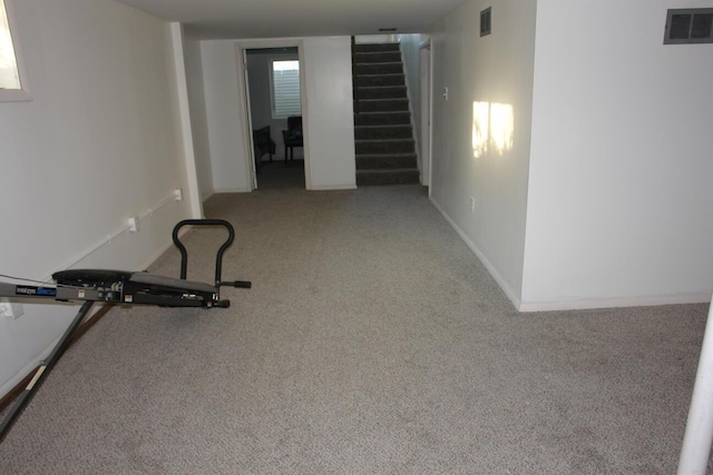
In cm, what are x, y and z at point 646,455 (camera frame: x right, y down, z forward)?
(112, 84, 206)

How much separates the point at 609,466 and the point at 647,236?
1788 mm

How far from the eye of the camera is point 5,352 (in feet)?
8.50

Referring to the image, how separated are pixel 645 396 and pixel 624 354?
415mm

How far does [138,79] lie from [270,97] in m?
6.43

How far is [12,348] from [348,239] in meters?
3.04

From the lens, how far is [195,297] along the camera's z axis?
3.06m

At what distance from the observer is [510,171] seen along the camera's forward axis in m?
3.55

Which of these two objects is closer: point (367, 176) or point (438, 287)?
point (438, 287)

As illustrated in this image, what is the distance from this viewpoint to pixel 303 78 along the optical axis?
7.41 m

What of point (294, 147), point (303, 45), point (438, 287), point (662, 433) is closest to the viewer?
point (662, 433)

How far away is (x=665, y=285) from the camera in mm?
3420

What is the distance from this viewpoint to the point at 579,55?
299cm

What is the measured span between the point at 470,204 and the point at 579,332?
1859 millimetres

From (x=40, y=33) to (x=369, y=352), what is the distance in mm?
2549

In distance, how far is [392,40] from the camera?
9773mm

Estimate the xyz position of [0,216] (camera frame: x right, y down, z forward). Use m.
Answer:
(-1.70, -0.10, 2.56)

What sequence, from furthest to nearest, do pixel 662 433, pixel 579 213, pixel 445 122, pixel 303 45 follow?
pixel 303 45 → pixel 445 122 → pixel 579 213 → pixel 662 433

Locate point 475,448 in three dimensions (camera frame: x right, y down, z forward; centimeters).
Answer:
(47, 85, 214)

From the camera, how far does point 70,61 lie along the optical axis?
3.32 m

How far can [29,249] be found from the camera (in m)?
2.77

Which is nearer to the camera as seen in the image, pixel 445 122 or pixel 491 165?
pixel 491 165

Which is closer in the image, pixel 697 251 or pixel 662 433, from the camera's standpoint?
pixel 662 433
